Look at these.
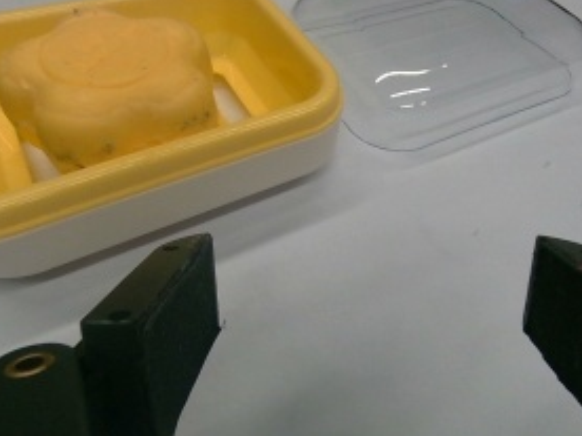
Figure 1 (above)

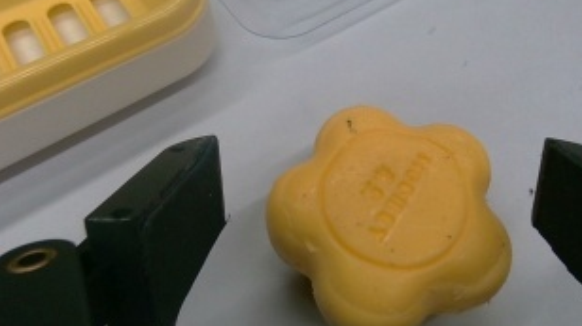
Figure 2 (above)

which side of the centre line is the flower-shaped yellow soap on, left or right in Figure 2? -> Right
